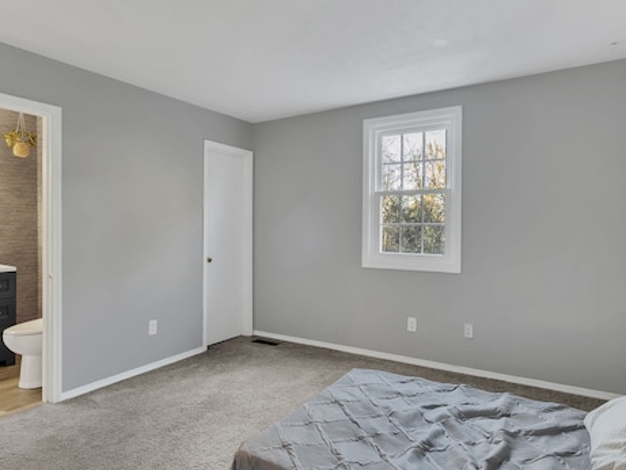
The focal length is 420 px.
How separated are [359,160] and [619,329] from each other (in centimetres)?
258

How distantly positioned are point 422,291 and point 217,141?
263cm

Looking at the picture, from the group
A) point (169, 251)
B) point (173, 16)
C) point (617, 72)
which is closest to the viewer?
point (173, 16)

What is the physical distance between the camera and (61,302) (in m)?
3.14

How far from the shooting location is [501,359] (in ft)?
11.7

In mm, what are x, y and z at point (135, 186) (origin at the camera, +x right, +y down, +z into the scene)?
(-1571, -428, 3662)

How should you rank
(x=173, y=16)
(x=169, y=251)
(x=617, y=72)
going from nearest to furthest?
(x=173, y=16) → (x=617, y=72) → (x=169, y=251)

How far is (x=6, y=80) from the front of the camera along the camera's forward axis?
9.24 feet

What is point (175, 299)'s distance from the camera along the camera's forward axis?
407cm

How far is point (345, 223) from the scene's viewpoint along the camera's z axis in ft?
14.3

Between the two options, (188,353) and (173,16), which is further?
(188,353)

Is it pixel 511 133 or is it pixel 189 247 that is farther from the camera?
pixel 189 247

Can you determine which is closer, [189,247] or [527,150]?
[527,150]

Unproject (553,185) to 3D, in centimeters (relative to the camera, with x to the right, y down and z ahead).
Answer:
(191, -40, 331)

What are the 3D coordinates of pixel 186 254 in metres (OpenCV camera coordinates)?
(-1.27, 0.19, 4.18)

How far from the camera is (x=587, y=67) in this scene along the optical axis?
10.3ft

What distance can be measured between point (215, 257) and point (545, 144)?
11.1 ft

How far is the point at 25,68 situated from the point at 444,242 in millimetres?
3595

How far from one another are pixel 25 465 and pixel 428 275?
3.21 metres

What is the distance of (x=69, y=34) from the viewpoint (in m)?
2.67

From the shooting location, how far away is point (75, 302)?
3.23 meters

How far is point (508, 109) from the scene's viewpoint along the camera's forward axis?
136 inches

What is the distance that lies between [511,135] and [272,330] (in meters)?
3.22
